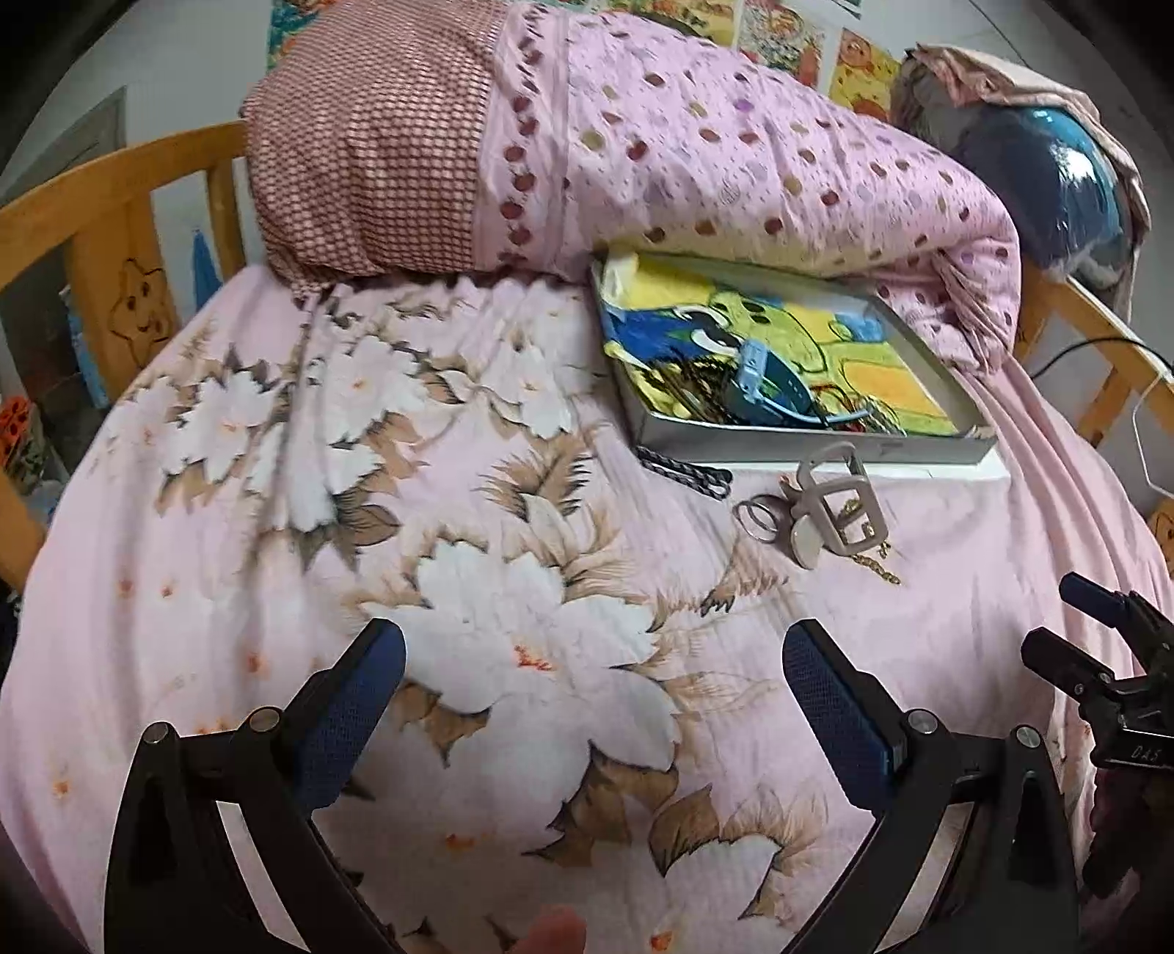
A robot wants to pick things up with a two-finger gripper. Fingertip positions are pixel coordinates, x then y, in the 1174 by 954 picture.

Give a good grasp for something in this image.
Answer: [[820, 469], [853, 547]]

